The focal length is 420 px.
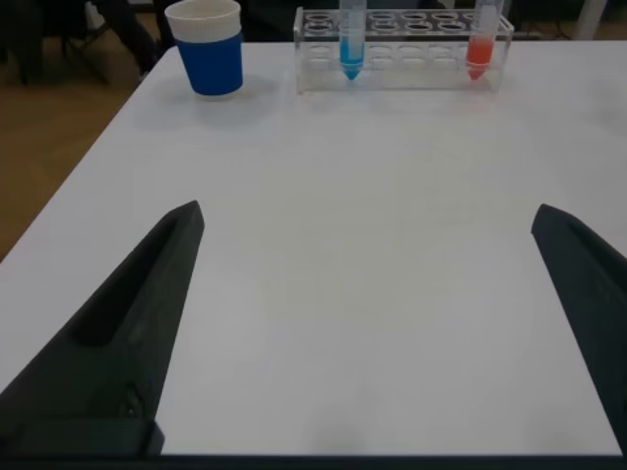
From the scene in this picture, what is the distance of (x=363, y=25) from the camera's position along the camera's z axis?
0.450 metres

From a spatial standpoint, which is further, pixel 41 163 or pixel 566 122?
pixel 41 163

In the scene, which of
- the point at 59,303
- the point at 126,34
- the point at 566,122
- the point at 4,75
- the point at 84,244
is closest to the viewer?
the point at 59,303

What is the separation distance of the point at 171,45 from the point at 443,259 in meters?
2.556

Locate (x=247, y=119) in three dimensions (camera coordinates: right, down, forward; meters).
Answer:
(-0.070, -0.123, 0.452)

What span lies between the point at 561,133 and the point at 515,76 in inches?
5.42

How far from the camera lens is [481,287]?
0.279 meters

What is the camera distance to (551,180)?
36.0cm

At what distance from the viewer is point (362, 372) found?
24.0cm

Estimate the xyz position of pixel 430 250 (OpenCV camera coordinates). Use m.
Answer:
(0.086, 0.011, 0.306)

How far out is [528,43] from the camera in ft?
1.921

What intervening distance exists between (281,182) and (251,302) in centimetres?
12.9

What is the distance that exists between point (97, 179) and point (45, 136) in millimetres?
1827

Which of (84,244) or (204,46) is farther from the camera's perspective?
(204,46)

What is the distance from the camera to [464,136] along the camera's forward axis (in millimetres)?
416

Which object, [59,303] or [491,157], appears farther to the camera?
[491,157]

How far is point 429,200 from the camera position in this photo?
1.136 ft

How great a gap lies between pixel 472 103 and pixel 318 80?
0.180 meters

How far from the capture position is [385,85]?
1.622ft

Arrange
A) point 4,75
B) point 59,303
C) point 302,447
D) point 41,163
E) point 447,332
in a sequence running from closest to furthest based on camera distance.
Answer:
point 302,447 < point 447,332 < point 59,303 < point 41,163 < point 4,75

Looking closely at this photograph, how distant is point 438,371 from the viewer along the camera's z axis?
0.238 m

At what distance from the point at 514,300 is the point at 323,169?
195 mm

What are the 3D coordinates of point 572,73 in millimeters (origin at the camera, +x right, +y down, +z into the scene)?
(329, -205, 515)
